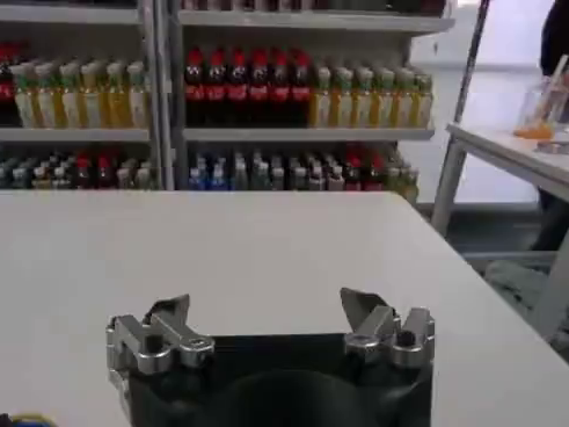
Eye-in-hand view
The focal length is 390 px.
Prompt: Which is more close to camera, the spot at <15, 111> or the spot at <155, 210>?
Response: spot at <155, 210>

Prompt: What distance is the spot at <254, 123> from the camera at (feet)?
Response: 4.4

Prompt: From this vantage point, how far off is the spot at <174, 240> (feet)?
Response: 1.6

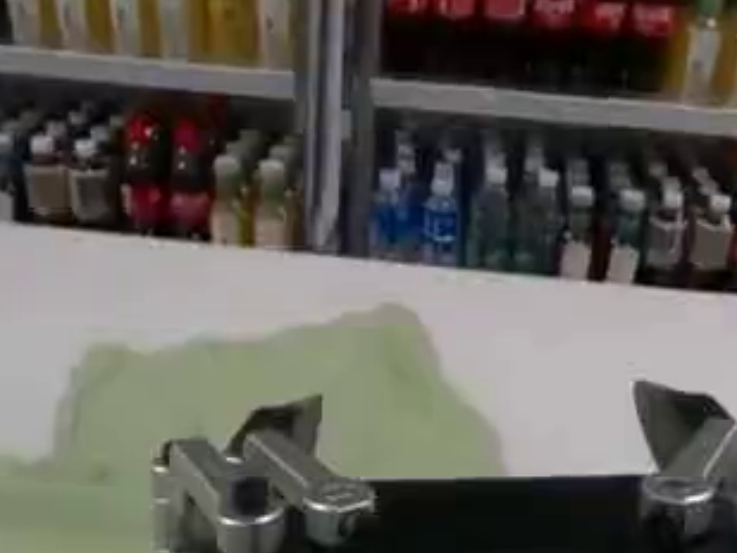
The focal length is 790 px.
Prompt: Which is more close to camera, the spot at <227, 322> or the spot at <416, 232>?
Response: spot at <227, 322>

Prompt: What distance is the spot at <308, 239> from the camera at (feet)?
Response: 3.9

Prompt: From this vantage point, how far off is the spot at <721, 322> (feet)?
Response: 1.5

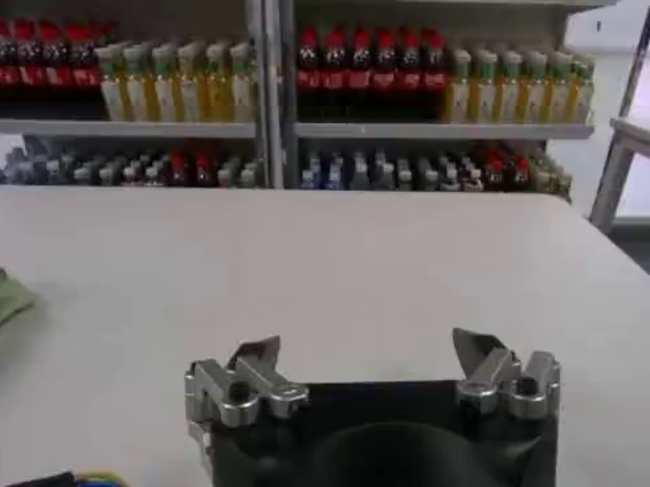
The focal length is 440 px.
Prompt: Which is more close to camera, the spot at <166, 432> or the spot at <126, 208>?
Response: spot at <166, 432>

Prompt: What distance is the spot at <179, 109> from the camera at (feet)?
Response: 4.3

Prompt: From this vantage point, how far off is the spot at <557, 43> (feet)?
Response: 4.8

